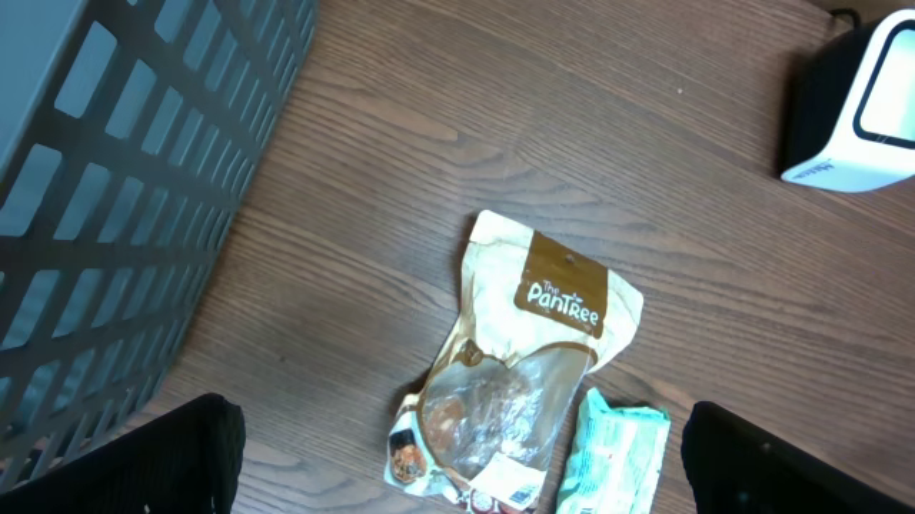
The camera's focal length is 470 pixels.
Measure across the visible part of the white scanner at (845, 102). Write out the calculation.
True span ≈ 13.2 cm
Edges: (845, 33), (845, 192)
Span in pixels = 192 - 33 = 159 px
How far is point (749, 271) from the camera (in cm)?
40.8
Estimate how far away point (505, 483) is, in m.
0.332
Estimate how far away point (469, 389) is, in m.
0.338
